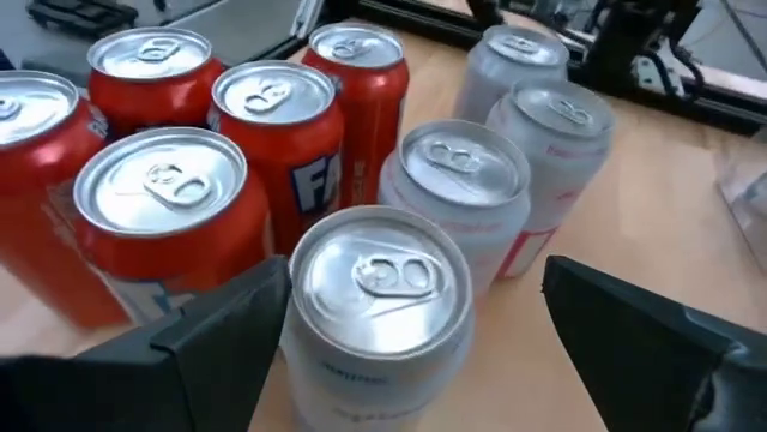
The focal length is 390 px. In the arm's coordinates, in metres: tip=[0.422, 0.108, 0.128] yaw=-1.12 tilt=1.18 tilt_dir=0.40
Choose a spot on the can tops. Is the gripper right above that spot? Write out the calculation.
Can tops: pixel (381, 275)
Going straight down, the gripper lands at: (415, 293)
Error right in the image ≈ -0.009 m
Error up in the image ≈ 0.006 m
Image right, in the arm's axes = (cos(yaw), sin(yaw)) = (cos(-1.12), sin(-1.12)) = (0.436, -0.900)
Image up, in the arm's axes = (-sin(yaw), cos(yaw)) = (0.900, 0.436)
Move = error right × image right + error up × image up = -0.009 × (0.436, -0.900) + 0.006 × (0.900, 0.436) = (0.001, 0.011) m
Goal = tip + move = (0.422, 0.108) + (0.001, 0.011) = (0.423, 0.119) m
Distance to move = √(0.001² + 0.011²) = 0.011 m
Lined up (within 0.02 m)? 0.011 < 0.02, so yes
